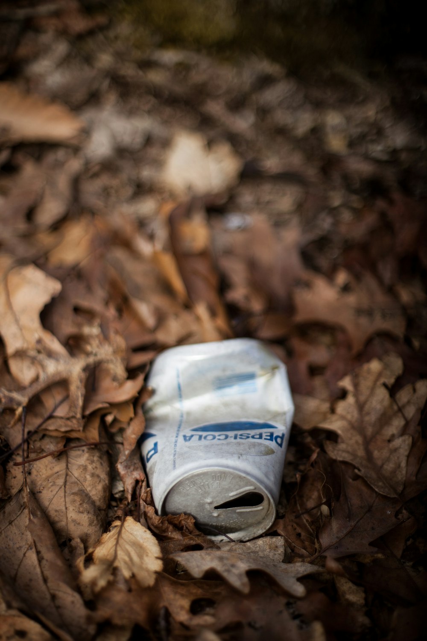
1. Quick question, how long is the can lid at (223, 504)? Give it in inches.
2.0 inches
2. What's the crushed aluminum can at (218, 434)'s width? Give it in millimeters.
74 millimeters
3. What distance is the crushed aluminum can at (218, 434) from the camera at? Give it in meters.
0.242 meters
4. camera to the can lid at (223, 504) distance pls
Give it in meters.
0.231 meters
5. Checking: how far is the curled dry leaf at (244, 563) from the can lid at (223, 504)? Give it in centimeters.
3.2 centimeters
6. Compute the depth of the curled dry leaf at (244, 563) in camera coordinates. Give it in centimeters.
20.4 centimeters
